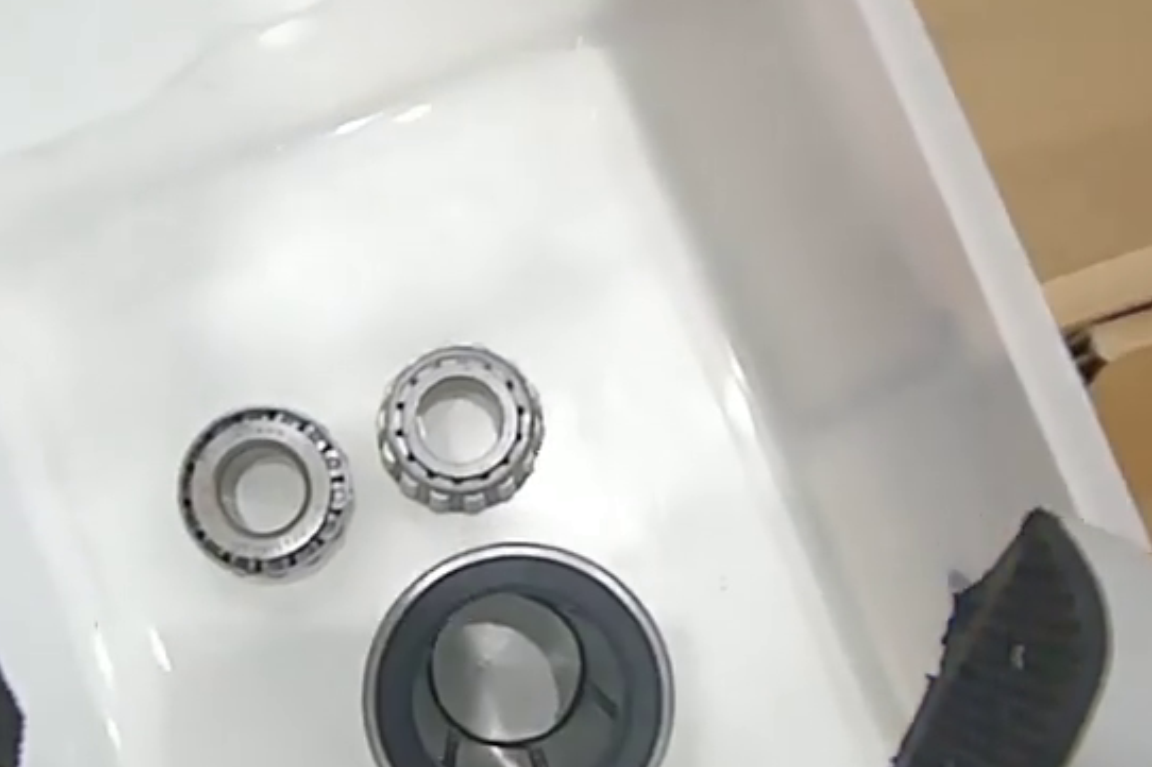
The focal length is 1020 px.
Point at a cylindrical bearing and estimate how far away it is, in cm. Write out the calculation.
Pixel: (264, 485)
Edges: (179, 492), (351, 492)
Size in the image = 351 − 179 = 172 px
Actual size ≈ 3.8 cm
Depth = focal length × actual size ÷ size in the image = 1020 × 3.8 ÷ 172 = 22.5 cm
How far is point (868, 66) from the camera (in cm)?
15.2
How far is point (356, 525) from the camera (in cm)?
23.8
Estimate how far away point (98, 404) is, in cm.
24.0
